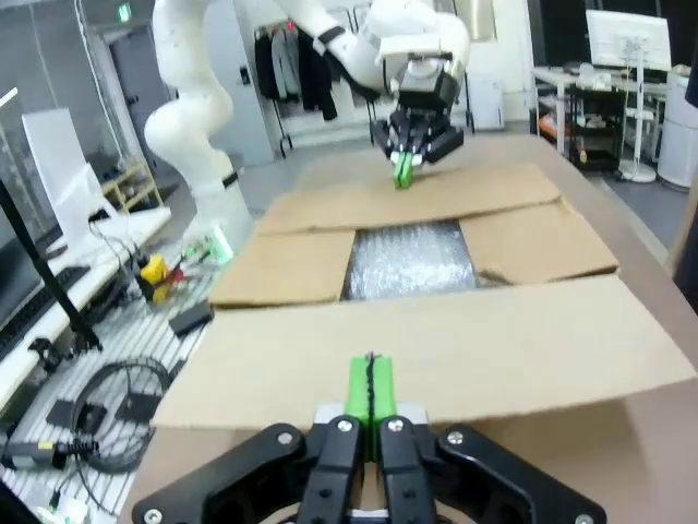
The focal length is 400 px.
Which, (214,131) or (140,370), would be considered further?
(214,131)

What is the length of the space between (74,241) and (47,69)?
2627 mm

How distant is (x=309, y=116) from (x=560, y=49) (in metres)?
2.75

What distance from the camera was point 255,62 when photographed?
3.42m

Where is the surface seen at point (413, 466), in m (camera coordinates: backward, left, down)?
(-0.087, -0.016, 0.048)

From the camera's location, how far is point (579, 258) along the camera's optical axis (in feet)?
0.94

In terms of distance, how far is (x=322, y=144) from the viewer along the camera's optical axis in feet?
13.52

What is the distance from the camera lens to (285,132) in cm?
410.4

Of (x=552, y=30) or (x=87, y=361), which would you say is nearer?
(x=87, y=361)

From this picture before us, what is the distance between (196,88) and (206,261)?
39.8 cm

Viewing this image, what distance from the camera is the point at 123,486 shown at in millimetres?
440

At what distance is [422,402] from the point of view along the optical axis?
0.642ft

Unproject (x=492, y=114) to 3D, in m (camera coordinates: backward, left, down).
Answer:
(-3.545, -1.449, -1.595)

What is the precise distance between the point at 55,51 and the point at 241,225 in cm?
300.9

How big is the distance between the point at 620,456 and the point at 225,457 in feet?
0.99

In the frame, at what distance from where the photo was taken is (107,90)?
9.430 ft

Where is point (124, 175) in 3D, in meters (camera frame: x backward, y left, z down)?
(-2.760, 1.837, -0.791)

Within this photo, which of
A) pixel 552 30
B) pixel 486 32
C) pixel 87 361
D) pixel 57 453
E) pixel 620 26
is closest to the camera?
pixel 57 453

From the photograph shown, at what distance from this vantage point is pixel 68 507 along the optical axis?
386 mm

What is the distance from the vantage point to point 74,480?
44.0 centimetres

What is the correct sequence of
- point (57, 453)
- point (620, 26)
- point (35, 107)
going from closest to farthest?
1. point (57, 453)
2. point (620, 26)
3. point (35, 107)

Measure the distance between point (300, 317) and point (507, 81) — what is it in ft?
13.71

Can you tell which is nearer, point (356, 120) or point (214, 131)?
point (214, 131)
